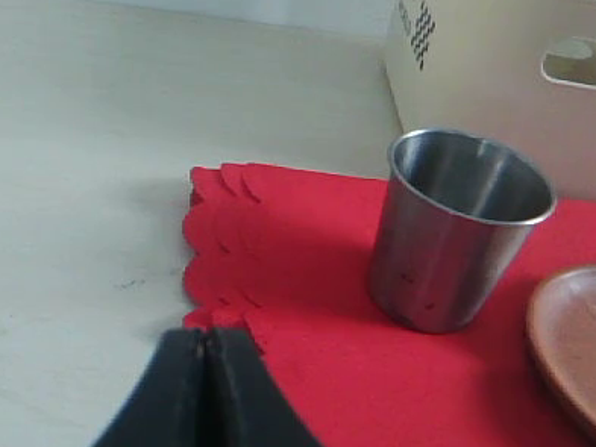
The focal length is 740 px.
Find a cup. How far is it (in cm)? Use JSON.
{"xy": [467, 199], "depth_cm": 36.0}
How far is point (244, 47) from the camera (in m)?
0.613
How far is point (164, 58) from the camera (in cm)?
57.9
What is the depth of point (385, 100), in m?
0.565
